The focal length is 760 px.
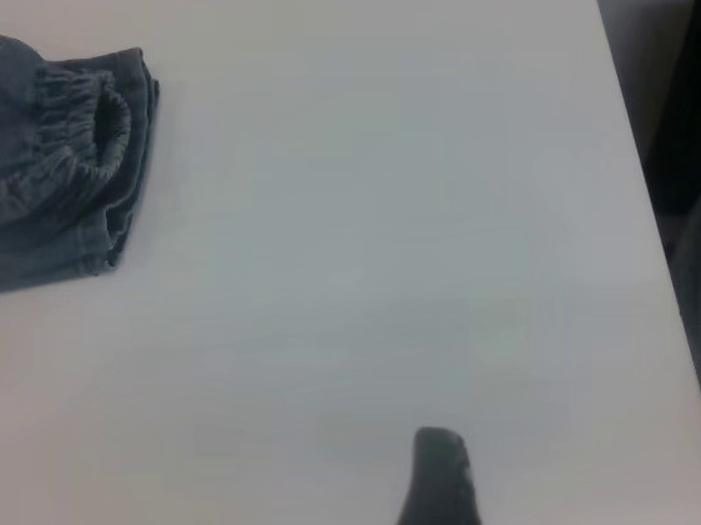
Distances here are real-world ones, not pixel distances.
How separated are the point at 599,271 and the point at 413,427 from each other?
147mm

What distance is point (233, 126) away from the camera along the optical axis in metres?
0.543

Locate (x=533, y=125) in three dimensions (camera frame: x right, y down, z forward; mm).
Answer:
(125, -94, 523)

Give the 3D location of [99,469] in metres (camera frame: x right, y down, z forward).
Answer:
(-0.141, 0.117, 0.426)

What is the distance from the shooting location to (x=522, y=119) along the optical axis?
20.71 inches

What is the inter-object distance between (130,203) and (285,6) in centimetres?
21.3

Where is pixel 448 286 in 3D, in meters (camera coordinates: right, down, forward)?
(0.060, 0.015, 0.463)

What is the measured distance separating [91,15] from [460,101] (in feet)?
0.990

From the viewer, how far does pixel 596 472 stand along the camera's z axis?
0.397 metres

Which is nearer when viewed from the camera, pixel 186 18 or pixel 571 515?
pixel 571 515

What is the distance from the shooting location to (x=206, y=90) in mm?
562

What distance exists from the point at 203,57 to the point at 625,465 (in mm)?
407

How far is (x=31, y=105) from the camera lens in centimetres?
51.2

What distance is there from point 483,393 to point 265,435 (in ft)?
0.412

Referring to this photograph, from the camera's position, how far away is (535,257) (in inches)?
18.37

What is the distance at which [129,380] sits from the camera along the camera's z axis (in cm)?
45.3

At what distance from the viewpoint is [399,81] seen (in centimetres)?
55.3

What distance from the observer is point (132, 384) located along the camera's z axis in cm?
45.1

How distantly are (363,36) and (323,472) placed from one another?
13.03 inches

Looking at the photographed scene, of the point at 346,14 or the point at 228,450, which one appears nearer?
the point at 228,450
